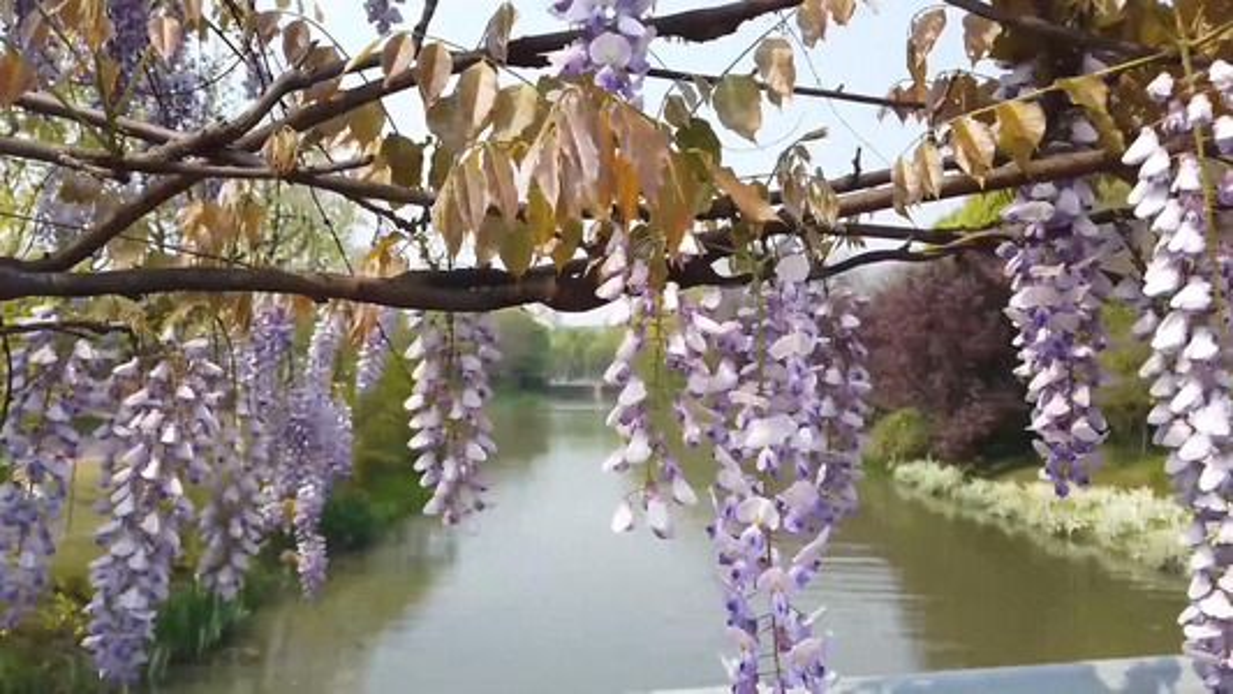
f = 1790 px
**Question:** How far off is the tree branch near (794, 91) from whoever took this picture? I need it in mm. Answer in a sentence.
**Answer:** The tree branch near (794, 91) has a depth from the camera of 1351 mm.

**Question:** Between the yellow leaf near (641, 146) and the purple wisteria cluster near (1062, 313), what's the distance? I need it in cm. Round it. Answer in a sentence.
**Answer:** Measured in 3D, the distance from the yellow leaf near (641, 146) to the purple wisteria cluster near (1062, 313) is 51 cm.

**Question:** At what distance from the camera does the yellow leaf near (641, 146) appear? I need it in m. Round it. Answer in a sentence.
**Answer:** The z-distance from the camera to the yellow leaf near (641, 146) is 0.97 m.

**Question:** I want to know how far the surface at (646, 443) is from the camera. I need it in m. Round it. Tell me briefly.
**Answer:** The depth of the surface at (646, 443) is 1.09 m.

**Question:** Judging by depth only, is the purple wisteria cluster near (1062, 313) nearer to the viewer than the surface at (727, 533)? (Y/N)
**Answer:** N

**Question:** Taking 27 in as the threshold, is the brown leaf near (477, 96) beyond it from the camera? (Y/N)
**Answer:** Y

